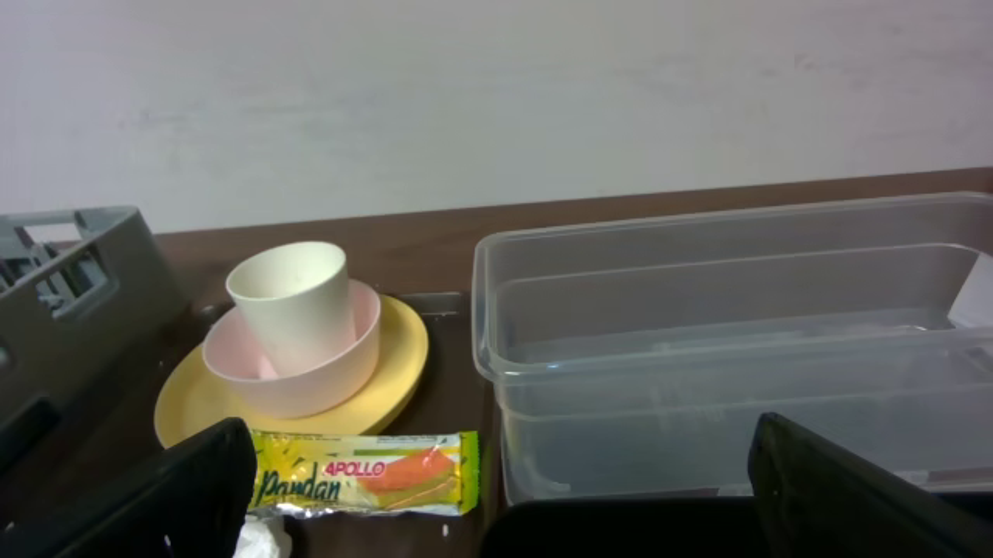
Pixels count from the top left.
- the pink bowl near (304, 394) observed depth: 12.4 inches.
- the cup near (287, 265) measured width: 2.6 inches.
- straight-line distance the pink bowl near (304, 394) to the green-and-orange snack wrapper near (321, 473): 2.4 inches.
- the green-and-orange snack wrapper near (321, 473) vs the cup near (287, 265) closest: The green-and-orange snack wrapper.
